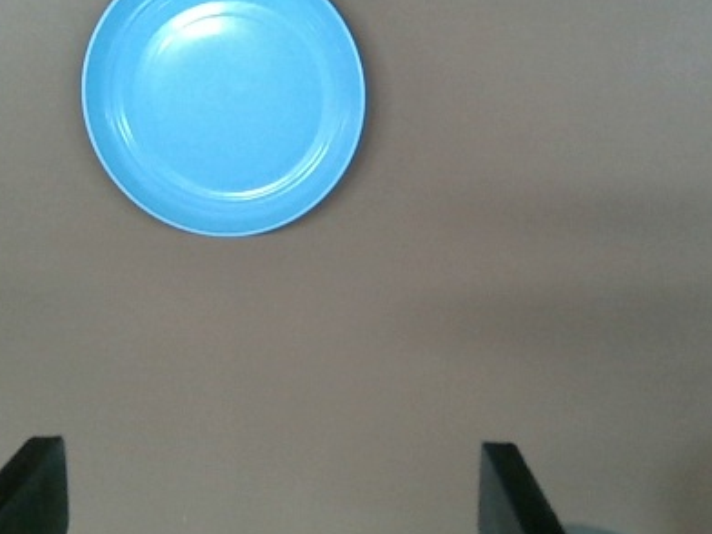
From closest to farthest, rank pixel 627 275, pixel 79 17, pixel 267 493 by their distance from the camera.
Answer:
pixel 79 17
pixel 627 275
pixel 267 493

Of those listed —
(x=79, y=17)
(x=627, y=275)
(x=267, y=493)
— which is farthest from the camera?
(x=267, y=493)

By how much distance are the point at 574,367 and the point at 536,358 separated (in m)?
0.032

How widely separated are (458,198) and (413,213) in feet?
0.117

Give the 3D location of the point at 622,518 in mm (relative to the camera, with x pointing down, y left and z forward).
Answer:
(210, -223, 617)

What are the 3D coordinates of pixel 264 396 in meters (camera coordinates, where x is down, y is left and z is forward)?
(0.104, 0.074, 0.576)

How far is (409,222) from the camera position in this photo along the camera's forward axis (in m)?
0.535

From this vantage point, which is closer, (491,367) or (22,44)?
(22,44)

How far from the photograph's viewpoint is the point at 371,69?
0.500m

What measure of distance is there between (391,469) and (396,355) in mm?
102

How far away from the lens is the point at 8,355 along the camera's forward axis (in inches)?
22.08

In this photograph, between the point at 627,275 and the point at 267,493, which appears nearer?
the point at 627,275

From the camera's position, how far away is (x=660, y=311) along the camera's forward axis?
0.561 m

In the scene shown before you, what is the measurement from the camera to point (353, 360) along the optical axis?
568mm

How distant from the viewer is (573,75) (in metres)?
0.504

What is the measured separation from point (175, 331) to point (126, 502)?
162 mm

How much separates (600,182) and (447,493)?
283mm

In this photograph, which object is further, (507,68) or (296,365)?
(296,365)

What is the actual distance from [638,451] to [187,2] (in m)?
0.499

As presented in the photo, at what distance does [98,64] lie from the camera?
0.478 m

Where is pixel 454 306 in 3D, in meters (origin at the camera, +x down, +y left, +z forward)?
(0.029, -0.076, 0.555)

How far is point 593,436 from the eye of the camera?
1.945 feet

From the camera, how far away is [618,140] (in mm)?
519
